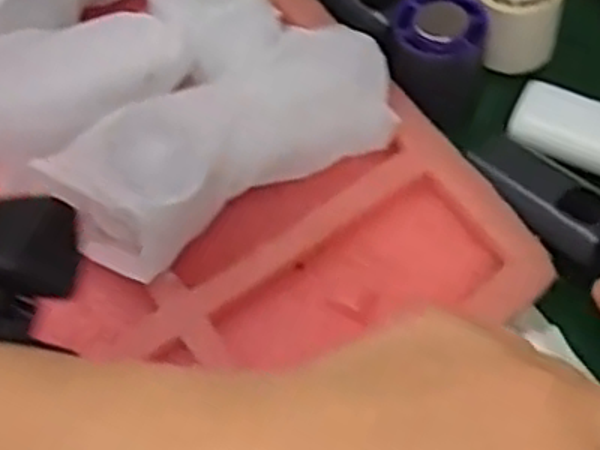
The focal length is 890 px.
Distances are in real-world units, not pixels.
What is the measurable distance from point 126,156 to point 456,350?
0.239 meters

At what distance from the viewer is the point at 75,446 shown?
24.8 centimetres

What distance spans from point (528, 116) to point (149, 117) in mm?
219

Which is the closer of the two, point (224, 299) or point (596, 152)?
point (224, 299)

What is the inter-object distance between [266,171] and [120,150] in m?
0.075

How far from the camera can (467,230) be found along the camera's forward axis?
1.521 feet

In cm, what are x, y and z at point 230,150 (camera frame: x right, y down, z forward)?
(-3.3, -3.6, 42.7)

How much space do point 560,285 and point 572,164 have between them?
8.0cm

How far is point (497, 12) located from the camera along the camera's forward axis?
494 mm

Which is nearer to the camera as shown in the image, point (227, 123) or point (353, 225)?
point (227, 123)

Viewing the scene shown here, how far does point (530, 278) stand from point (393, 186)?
0.086 metres

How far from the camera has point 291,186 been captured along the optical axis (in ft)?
1.534

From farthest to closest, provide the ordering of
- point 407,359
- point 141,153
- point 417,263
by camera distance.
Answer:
point 417,263 → point 141,153 → point 407,359

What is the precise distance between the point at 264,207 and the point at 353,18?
0.133 meters

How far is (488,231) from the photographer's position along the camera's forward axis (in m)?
0.461

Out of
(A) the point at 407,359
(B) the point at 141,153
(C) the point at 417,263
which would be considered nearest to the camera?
(A) the point at 407,359

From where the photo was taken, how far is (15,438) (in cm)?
24.9

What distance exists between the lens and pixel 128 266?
0.423 m

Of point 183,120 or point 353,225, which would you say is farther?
point 353,225

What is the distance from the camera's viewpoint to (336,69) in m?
0.454

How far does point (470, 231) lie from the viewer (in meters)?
0.463

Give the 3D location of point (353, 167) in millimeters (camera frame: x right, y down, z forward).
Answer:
(29, -31, 473)

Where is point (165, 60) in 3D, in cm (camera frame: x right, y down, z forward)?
(-6.9, -8.5, 46.1)
